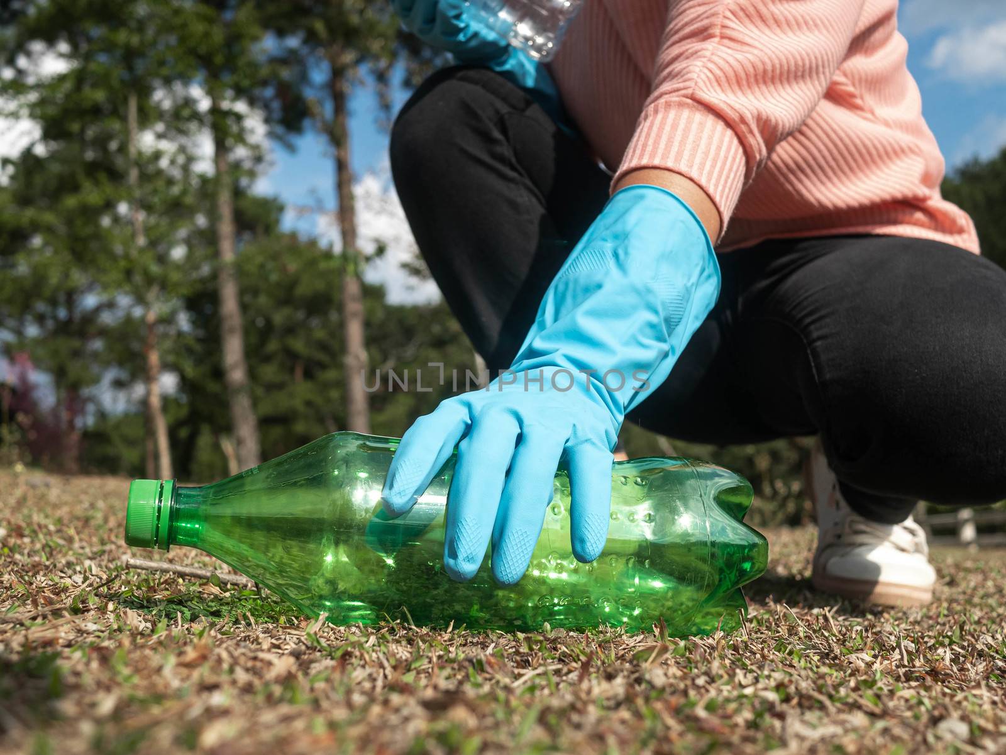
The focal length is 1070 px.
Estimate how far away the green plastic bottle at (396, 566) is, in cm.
53.1
